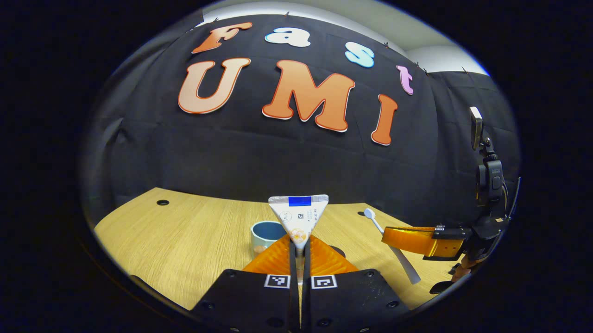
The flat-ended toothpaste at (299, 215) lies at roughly 5.1 inches from the camera.
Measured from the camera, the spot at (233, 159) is 21.8 inches away.
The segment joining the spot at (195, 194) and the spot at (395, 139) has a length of 42.6 inches.
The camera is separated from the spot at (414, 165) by 30.8 inches.
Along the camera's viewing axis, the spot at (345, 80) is 21.6 inches out.
